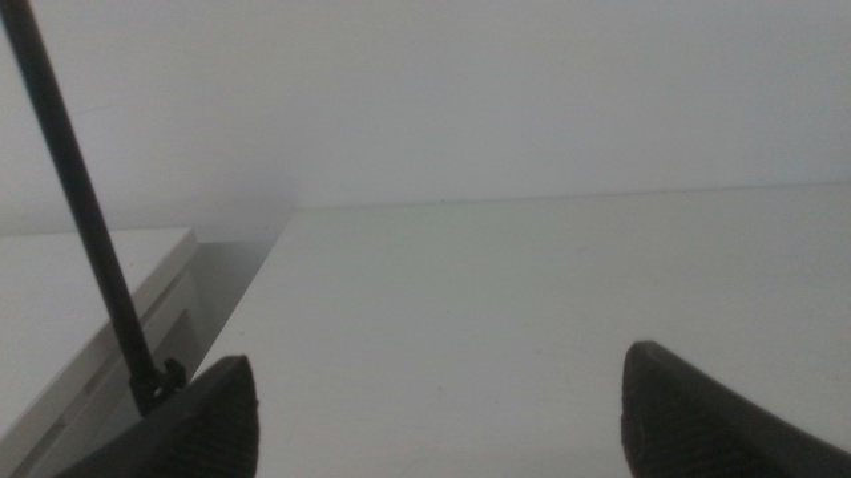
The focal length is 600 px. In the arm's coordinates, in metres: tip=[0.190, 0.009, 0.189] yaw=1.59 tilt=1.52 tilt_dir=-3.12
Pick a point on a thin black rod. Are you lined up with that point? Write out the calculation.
Thin black rod: pixel (80, 211)
Going straight down, the gripper lands: below the picture
Offset right in the picture ≈ -0.239 m
Offset up in the picture ≈ 0.283 m
Picture right, in the arm's axes = (cos(yaw), sin(yaw)) = (cos(1.59), sin(1.59)) = (-0.019, 1.000)
Picture up, in the arm's axes = (-sin(yaw), cos(yaw)) = (-1.000, -0.019)
Move = offset right · picture right + offset up · picture up = -0.239 · (-0.019, 1.000) + 0.283 · (-1.000, -0.019) = (-0.278, -0.244) m
Target = tip + move = (0.190, 0.009) + (-0.278, -0.244) = (-0.088, -0.235) m
Distance to move = √((-0.278)² + (-0.244)²) = 0.370 m
Lined up (within 0.02 m)? 0.370 ≥ 0.02, so no
